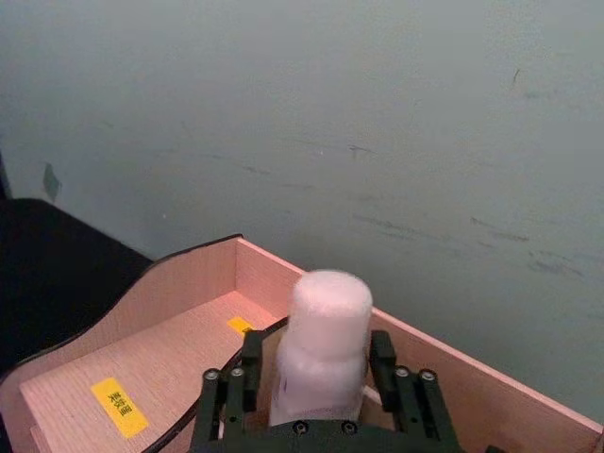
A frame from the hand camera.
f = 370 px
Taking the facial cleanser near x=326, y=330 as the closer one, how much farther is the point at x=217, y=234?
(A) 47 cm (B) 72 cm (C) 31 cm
C
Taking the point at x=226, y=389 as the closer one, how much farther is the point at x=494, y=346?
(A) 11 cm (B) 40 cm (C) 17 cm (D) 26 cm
C
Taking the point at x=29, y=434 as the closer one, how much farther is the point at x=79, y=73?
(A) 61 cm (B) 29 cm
B
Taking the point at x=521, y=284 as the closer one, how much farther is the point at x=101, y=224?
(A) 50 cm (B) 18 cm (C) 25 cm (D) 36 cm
D
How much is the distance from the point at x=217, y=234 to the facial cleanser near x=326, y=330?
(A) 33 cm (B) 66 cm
A
